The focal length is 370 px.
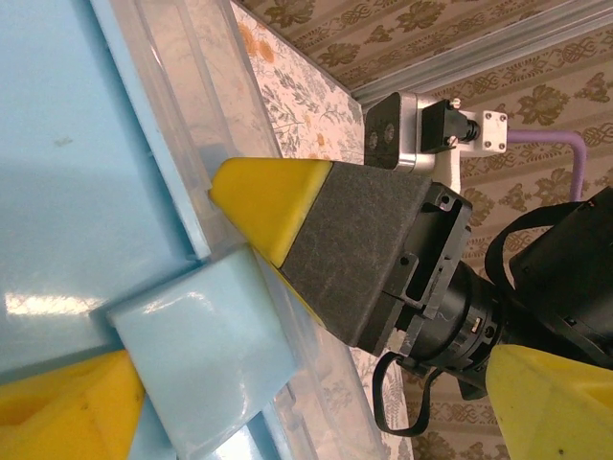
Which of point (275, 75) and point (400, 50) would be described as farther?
point (400, 50)

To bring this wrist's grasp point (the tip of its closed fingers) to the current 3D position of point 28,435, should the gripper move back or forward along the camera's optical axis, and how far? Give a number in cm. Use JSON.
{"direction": "back", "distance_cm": 3.5}

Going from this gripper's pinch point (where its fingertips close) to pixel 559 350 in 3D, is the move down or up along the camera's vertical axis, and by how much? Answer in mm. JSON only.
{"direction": "down", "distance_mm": 27}

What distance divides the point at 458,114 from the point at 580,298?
9.9 centimetres

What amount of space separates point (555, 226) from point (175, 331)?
0.587 feet

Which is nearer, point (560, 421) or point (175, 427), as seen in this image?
point (560, 421)

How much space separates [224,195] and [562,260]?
15.3cm

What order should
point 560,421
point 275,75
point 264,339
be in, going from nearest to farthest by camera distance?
point 560,421
point 264,339
point 275,75

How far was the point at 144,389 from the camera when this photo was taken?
0.310 feet

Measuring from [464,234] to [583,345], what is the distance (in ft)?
0.30

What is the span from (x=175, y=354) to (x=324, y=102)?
546 millimetres

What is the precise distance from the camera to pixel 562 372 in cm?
7.4

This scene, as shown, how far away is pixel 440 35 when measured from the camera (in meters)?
0.60

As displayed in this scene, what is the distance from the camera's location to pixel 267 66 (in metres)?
0.47

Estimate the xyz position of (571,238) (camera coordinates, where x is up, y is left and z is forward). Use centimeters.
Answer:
(-0.3, -11.9, 16.8)

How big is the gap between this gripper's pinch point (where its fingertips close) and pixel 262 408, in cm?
3.9

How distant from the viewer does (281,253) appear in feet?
0.35

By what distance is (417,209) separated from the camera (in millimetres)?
117

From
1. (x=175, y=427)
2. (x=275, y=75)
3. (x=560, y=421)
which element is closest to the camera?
(x=560, y=421)

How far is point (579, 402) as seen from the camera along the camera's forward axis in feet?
0.21

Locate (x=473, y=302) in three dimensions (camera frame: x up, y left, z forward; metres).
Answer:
(-0.034, -0.079, 0.179)

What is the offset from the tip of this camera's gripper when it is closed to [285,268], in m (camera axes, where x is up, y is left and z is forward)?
(0.023, 0.009, 0.014)

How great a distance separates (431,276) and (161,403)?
91 millimetres

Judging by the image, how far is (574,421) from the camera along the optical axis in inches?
2.53

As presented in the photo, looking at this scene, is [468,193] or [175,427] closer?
[175,427]

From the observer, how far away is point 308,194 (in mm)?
110

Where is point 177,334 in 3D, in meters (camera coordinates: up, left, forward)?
(-0.026, 0.034, 0.094)
